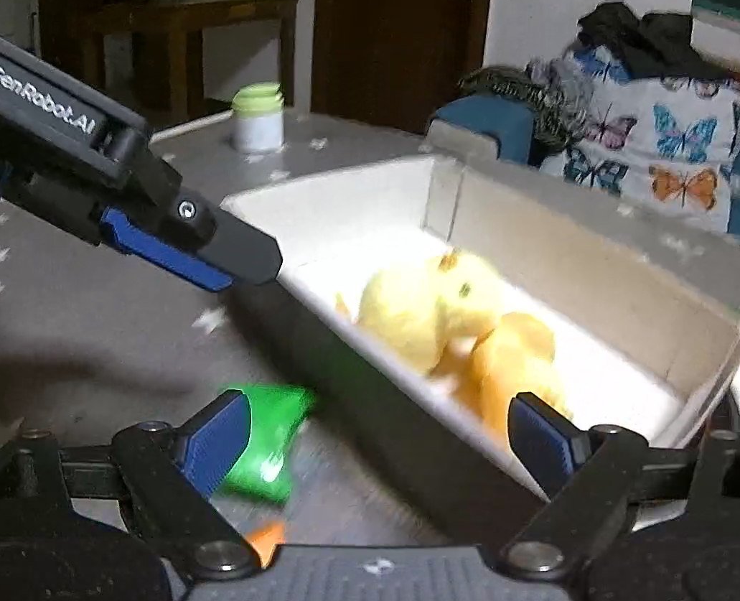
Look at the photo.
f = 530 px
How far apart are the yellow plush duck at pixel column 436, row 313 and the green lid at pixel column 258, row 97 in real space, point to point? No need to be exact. roughly 0.4 m
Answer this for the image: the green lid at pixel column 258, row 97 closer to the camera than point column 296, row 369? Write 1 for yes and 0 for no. 0
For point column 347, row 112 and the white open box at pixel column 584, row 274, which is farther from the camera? point column 347, row 112
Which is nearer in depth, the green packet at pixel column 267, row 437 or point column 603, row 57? the green packet at pixel column 267, row 437
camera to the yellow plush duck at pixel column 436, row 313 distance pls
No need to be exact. roughly 0.3 m
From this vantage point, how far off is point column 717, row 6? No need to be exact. roughly 1.8 m
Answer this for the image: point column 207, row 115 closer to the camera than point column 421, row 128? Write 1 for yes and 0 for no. 0
